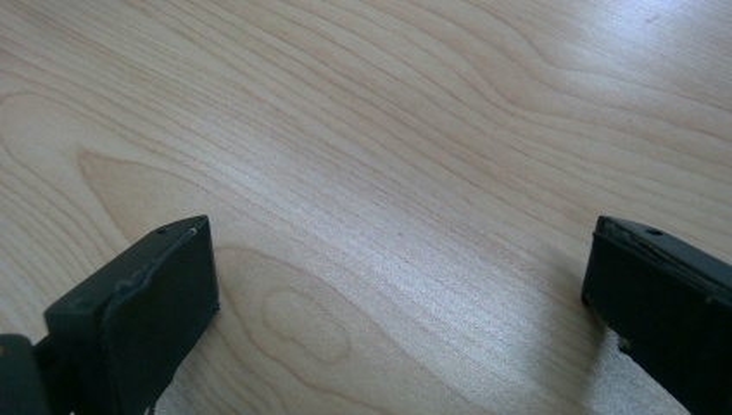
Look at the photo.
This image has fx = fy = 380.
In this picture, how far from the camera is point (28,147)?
It's about 0.12 m away.
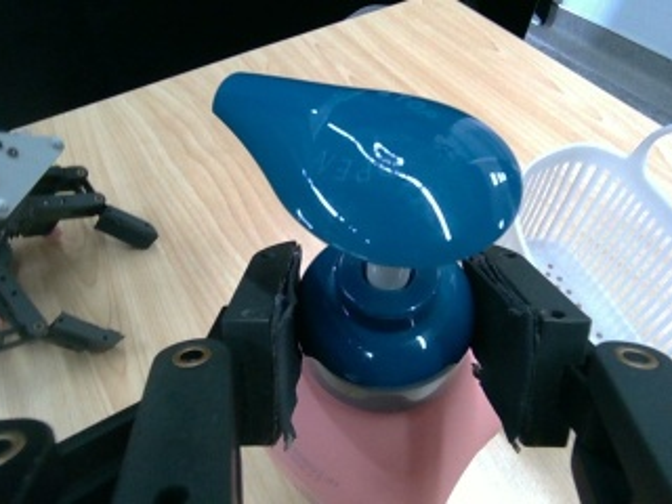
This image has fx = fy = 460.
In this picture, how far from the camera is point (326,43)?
It's about 0.52 m away.
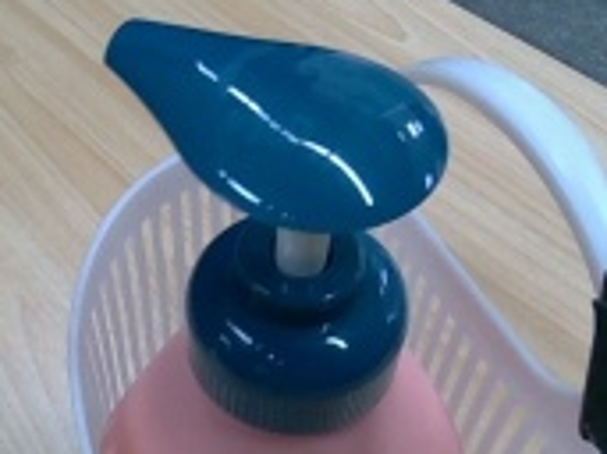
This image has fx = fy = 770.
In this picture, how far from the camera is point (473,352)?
It's about 0.18 m away.
